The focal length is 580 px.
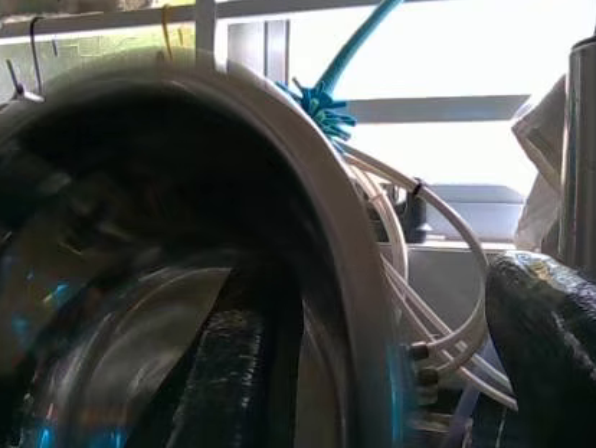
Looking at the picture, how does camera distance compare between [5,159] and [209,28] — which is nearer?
[5,159]

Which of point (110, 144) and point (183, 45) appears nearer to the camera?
point (110, 144)

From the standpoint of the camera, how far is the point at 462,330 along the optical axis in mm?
350

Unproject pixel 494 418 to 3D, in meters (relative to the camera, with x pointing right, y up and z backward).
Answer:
(0.152, -0.150, -0.428)

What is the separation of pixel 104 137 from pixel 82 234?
0.106 feet

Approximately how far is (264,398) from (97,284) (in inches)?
3.93

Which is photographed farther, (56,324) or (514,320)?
(56,324)

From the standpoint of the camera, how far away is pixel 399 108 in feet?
1.743

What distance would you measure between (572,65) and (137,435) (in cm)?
22.7

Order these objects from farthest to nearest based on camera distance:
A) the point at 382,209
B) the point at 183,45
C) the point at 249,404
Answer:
the point at 183,45 → the point at 382,209 → the point at 249,404

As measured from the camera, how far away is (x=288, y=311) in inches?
3.12

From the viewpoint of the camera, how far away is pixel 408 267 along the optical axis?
0.511 metres

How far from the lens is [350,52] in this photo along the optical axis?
1.338ft

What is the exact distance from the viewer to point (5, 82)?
0.725 m

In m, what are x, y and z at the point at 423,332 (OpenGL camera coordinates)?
(0.095, -0.081, -0.424)

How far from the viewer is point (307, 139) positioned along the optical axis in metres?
0.087

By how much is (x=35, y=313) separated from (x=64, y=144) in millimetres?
48

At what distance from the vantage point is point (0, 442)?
13.9cm

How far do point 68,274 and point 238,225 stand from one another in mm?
49

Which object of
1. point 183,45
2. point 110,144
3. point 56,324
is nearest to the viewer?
point 110,144

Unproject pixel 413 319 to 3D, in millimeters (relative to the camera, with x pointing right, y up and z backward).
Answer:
(89, -72, -429)

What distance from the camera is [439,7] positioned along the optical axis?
52.9 centimetres

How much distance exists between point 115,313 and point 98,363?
1.3 centimetres
